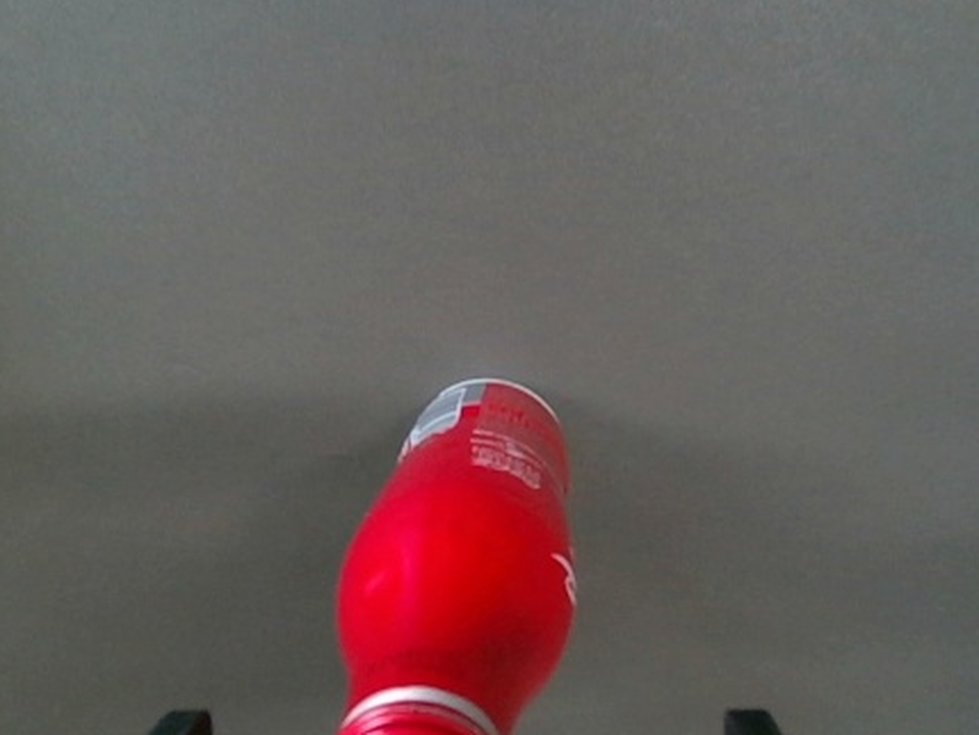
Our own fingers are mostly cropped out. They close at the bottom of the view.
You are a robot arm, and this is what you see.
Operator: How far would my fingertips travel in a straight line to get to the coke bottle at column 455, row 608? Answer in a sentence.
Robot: The Euclidean distance from the gripper fingertips to the coke bottle at column 455, row 608 is 1.0 inches.
